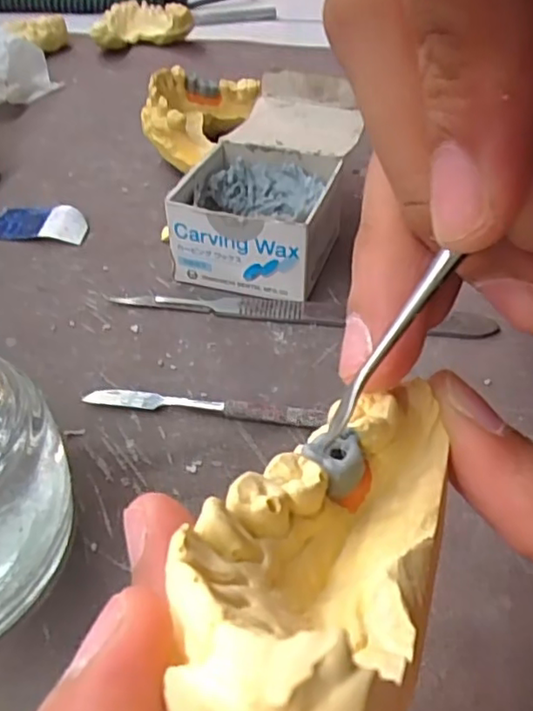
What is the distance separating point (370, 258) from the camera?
94mm

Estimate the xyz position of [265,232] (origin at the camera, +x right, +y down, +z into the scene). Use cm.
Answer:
(0.0, -4.3, 22.0)

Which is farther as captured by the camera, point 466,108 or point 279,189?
point 279,189

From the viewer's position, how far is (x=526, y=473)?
9.0cm

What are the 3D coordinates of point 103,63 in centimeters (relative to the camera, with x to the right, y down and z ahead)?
(-11.4, -20.5, 44.1)

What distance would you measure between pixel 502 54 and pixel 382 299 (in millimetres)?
36

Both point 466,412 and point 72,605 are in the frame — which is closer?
point 466,412

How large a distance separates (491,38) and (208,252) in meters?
0.175

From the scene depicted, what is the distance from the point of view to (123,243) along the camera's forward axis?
27.1 centimetres

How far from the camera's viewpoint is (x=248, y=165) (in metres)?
0.263

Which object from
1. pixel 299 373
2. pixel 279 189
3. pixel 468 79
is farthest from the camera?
pixel 279 189

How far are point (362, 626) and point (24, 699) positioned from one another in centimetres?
10.1

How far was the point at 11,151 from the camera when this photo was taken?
335 mm

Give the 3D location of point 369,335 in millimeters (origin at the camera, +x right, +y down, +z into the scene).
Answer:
(15, -3, 91)

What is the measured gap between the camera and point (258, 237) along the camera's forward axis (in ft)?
0.729

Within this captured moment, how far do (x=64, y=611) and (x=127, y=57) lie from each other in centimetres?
41.0

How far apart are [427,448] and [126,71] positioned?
413 millimetres

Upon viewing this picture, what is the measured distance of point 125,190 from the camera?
302mm

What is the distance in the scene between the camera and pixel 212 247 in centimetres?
23.1

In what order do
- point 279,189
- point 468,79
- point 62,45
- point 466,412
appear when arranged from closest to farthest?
1. point 468,79
2. point 466,412
3. point 279,189
4. point 62,45

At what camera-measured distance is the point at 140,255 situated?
263 millimetres

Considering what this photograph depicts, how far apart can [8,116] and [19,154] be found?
5.6 centimetres

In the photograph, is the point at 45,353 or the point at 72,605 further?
the point at 45,353
